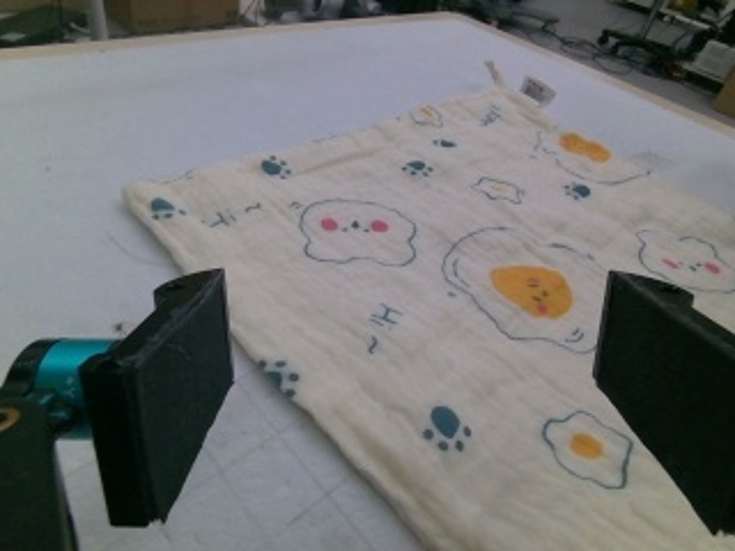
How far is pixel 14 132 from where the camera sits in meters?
0.250

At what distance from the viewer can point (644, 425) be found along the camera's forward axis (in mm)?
84

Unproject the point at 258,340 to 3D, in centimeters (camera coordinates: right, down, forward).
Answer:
(-3.9, 2.3, 17.8)

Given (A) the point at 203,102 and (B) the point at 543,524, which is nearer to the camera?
(B) the point at 543,524

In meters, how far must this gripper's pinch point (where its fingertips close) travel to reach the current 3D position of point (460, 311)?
0.101

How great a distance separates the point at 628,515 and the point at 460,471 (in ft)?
0.175

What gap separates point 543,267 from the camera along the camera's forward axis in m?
0.243

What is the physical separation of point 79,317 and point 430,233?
0.156m

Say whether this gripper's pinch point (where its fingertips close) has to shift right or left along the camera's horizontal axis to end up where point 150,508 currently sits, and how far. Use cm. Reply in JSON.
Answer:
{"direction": "left", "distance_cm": 3.9}

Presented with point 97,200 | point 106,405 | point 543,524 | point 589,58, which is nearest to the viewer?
point 106,405

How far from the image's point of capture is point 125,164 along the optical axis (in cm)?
24.5

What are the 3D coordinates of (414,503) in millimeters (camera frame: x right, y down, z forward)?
(14, 66, 144)

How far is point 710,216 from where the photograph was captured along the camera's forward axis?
0.319 meters

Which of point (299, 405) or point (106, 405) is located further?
point (299, 405)

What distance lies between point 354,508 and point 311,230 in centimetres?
12.8

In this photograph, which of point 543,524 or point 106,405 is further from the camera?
point 543,524

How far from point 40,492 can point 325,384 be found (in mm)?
123

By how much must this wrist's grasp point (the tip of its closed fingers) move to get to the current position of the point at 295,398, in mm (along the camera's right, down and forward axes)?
(-33, 34, 50)

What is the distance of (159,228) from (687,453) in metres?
0.200

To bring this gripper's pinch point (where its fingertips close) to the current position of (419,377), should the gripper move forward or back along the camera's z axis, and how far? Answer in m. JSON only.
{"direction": "forward", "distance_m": 0.066}

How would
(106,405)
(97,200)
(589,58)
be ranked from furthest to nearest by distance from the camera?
(589,58), (97,200), (106,405)

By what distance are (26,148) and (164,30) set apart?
2.223 m

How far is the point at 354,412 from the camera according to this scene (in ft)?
0.534

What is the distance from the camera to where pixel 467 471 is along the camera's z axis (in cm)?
15.4

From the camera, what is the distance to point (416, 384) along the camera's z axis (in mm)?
176

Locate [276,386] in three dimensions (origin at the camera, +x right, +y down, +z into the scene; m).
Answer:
(-0.030, 0.037, 0.165)

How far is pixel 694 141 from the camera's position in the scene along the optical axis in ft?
1.398
